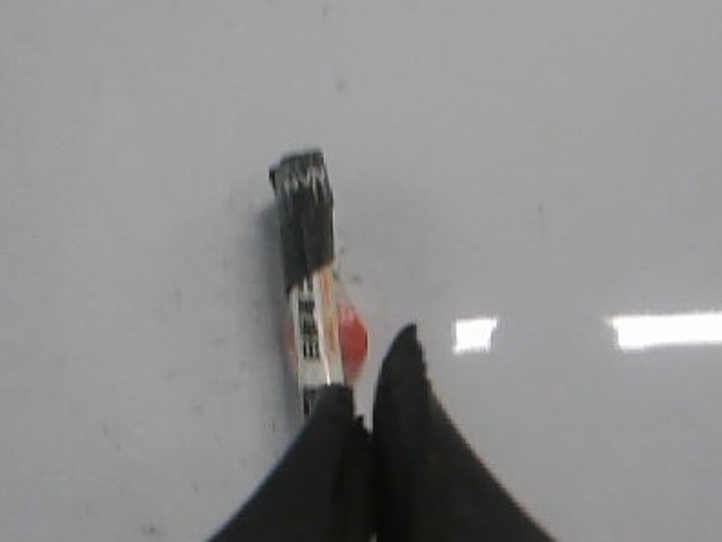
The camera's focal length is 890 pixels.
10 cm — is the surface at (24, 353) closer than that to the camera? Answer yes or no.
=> no
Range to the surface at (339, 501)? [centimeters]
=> Looks like 9.4 cm.
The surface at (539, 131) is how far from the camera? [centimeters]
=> Approximately 34.8 cm.
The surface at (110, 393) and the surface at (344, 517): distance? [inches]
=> 10.3 in
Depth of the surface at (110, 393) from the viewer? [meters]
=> Its depth is about 0.335 m.
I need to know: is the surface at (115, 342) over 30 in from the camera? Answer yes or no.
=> no
